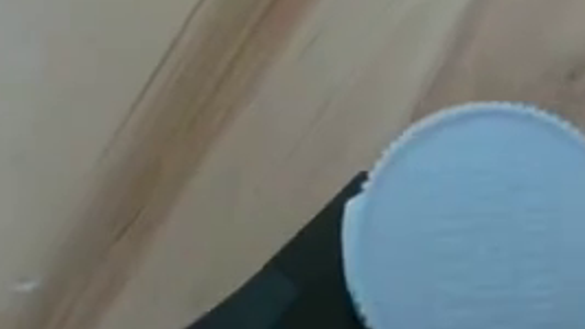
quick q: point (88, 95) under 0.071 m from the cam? No.
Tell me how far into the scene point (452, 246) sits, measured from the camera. 0.061 m.
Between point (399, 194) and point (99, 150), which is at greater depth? Point (99, 150).
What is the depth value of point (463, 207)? 0.061 m.
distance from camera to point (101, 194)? 0.133 m.
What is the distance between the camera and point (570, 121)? 0.118 m.
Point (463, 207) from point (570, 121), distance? 0.067 m.
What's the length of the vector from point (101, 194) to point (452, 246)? 0.086 m.
